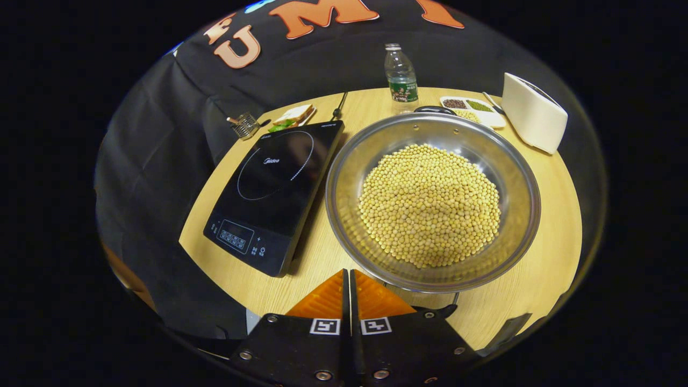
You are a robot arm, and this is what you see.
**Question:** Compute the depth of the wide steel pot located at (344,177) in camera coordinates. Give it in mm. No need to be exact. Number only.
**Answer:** 225

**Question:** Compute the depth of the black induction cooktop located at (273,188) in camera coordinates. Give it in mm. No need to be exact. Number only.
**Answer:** 256

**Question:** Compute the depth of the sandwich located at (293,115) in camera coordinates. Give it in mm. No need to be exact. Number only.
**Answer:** 423

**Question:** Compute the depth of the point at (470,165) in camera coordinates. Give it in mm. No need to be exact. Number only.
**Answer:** 203

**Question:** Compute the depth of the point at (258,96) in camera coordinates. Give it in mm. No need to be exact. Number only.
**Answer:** 656

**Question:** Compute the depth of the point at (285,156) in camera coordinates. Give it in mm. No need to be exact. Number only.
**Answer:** 297

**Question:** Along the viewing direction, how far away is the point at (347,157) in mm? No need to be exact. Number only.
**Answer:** 227

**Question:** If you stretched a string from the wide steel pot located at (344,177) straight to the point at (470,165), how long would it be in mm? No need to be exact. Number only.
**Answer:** 191

